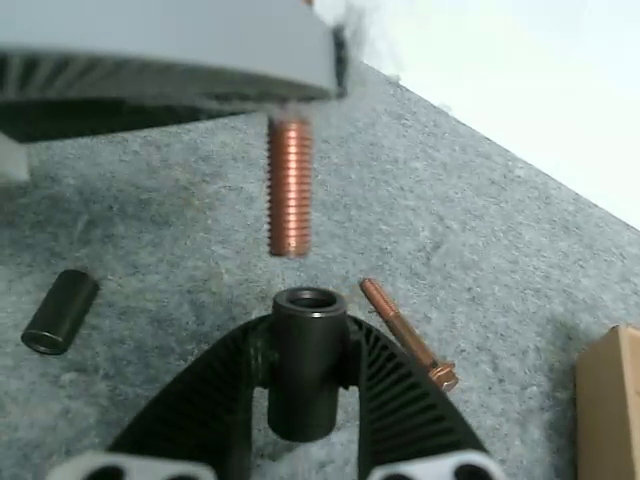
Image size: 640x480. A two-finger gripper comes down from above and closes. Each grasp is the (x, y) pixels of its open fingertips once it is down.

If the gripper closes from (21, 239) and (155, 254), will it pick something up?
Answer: No

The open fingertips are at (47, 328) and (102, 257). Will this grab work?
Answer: No

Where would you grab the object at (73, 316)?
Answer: [[16, 304], [110, 323]]

